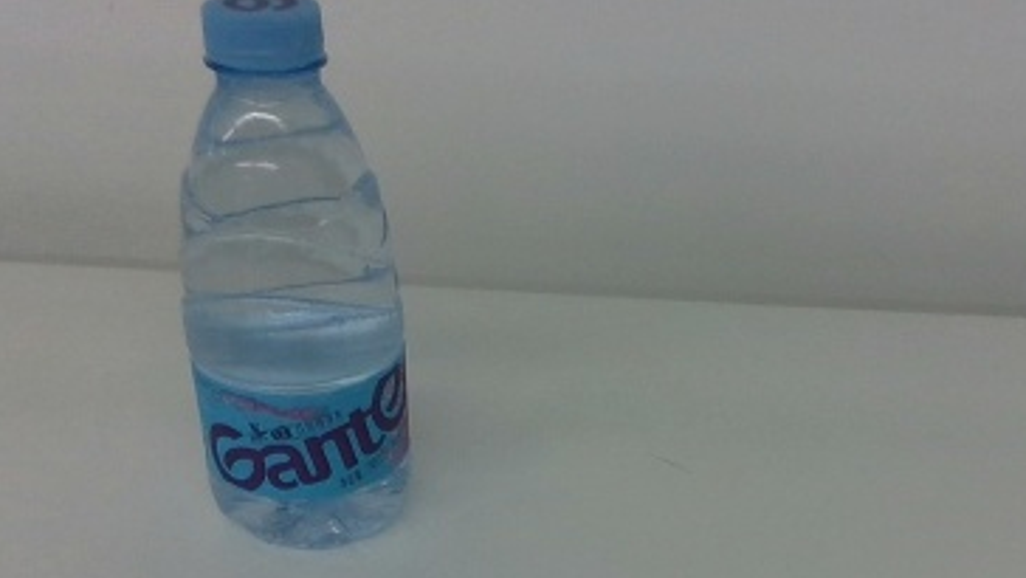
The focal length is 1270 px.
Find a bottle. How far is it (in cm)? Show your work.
Pixel: (291, 303)
Edges: (183, 278), (391, 260)
Apparent size = sqrt((391 - 183)^2 + (278 - 260)^2) = 209 px
Real size ≈ 6.1 cm
Depth = focal length * real size / apparent size = 1270 * 6.1 / 209 = 37.1 cm
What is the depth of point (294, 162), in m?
0.365
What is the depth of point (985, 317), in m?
0.658
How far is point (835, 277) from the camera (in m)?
0.649
